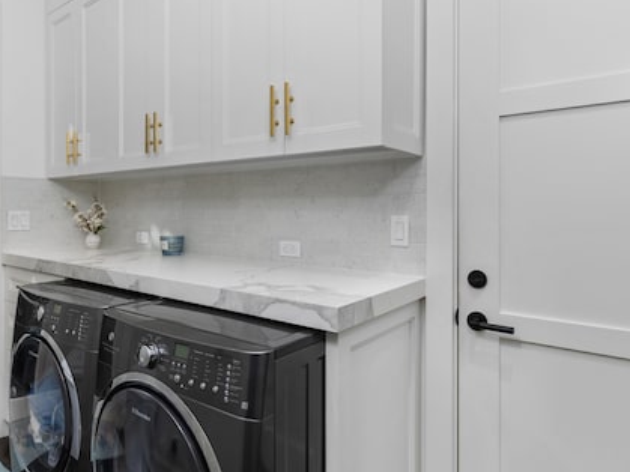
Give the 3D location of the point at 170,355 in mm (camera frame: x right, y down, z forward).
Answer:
(-376, 308, 1139)

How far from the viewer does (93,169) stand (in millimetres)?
2229

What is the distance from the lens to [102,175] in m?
2.28

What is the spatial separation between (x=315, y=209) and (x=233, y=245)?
19.5 inches

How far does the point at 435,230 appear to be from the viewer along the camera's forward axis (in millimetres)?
1543

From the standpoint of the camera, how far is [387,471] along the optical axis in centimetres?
140

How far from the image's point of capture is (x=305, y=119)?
4.83ft

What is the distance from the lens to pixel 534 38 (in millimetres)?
1344

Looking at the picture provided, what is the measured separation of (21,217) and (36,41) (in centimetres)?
103

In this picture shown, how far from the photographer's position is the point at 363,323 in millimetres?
1255

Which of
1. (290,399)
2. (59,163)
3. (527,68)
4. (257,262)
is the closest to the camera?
(290,399)

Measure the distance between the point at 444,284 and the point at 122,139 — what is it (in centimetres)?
161

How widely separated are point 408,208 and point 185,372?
3.10 ft

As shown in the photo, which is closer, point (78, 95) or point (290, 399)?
point (290, 399)

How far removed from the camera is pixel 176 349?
1133 mm

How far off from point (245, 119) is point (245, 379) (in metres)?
0.98

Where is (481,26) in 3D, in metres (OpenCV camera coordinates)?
(0.52, -0.66, 1.42)

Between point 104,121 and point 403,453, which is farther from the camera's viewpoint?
point 104,121

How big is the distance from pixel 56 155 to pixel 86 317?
1441mm

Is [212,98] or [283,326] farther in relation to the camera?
[212,98]

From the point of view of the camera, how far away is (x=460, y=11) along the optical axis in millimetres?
1455

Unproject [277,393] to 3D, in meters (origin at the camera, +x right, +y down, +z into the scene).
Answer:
(-0.09, 0.35, 1.01)

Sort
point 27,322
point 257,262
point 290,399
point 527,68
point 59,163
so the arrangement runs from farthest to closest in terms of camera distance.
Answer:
1. point 59,163
2. point 257,262
3. point 27,322
4. point 527,68
5. point 290,399
